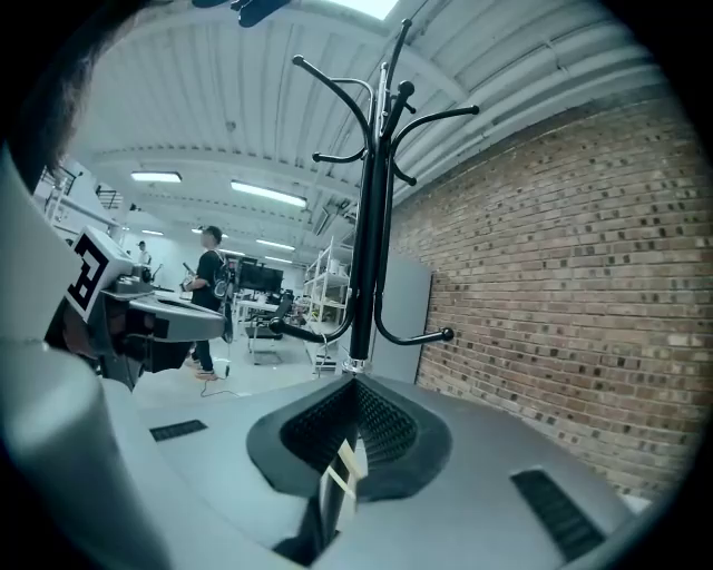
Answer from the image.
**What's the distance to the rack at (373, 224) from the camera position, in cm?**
26.0

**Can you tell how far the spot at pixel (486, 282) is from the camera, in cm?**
101.3

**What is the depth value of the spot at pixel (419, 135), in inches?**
57.0

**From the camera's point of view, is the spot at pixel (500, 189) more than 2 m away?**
no

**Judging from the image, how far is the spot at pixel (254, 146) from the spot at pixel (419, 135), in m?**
2.155

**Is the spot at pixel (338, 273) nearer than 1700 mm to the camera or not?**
no

